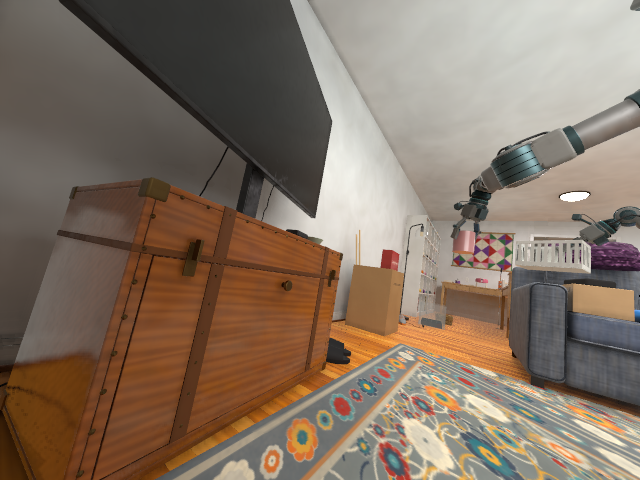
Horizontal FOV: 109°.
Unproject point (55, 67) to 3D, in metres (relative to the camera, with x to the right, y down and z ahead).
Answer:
(-0.866, -0.565, 0.753)

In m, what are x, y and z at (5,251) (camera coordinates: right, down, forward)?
(-0.949, 0.035, 0.694)

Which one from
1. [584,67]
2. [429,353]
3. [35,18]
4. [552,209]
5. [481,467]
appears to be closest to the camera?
[481,467]

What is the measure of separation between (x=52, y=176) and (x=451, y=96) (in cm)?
301.2

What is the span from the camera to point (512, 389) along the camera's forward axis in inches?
49.69

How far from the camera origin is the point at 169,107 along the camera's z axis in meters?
1.03

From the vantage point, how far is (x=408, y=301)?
4.00 metres

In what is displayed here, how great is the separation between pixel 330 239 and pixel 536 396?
165.5cm

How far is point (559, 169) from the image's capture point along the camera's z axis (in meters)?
3.23

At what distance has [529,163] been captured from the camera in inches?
21.17

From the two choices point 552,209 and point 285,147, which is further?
point 552,209

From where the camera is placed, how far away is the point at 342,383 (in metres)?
0.98

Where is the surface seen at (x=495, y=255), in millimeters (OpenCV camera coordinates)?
(4207, 372, 5512)

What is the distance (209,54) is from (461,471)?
1.28 meters

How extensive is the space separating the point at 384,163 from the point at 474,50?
148.3cm

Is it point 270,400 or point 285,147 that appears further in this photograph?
point 285,147

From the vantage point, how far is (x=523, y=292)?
1.64 metres

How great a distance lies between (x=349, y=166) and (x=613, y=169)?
11.881 ft

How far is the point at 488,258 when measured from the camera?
5.58 meters

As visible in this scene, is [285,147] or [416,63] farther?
[416,63]

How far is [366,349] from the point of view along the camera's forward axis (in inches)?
61.30

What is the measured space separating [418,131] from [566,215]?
420.9 cm

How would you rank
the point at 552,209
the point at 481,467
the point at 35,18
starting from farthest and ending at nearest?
1. the point at 552,209
2. the point at 35,18
3. the point at 481,467
